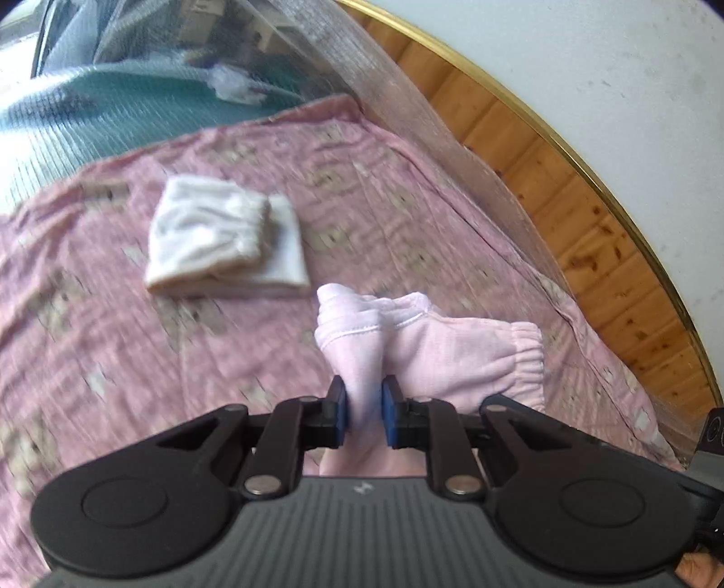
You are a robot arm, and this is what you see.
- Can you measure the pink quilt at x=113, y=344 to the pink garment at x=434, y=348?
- 24.1 cm
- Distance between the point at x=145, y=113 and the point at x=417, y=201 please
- 46.1 cm
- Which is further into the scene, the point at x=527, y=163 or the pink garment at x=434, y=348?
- the point at x=527, y=163
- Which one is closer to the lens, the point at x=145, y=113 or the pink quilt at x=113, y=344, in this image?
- the pink quilt at x=113, y=344
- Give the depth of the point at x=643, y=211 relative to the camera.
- 42.1 cm
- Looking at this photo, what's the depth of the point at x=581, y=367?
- 53.5 cm
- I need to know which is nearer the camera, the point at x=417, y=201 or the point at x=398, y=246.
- the point at x=398, y=246
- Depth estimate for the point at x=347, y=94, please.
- 52.3 cm
